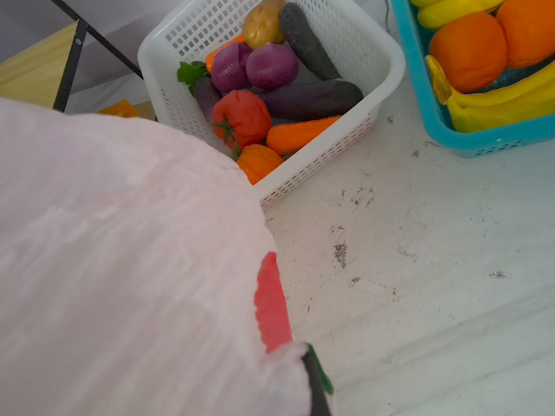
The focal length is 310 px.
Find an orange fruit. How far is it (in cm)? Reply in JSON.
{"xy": [467, 46], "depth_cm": 30.6}
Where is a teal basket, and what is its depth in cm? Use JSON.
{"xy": [464, 141], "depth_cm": 24.5}
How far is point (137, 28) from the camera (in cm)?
60.2
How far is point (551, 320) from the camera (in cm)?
26.8
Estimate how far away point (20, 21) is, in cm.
60.3
